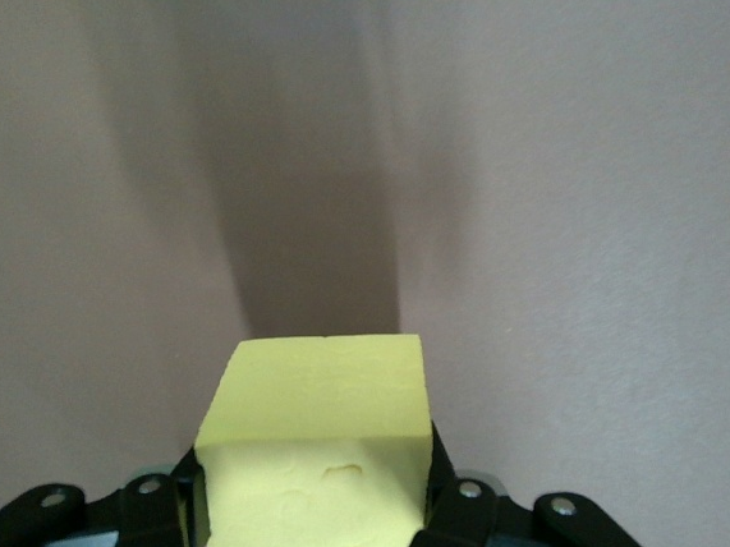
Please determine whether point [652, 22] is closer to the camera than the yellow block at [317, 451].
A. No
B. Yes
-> A
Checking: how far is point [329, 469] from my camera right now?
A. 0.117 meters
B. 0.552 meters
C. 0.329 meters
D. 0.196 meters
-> A
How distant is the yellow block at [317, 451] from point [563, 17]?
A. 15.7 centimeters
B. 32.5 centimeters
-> A
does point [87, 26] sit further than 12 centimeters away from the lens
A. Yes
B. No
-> A
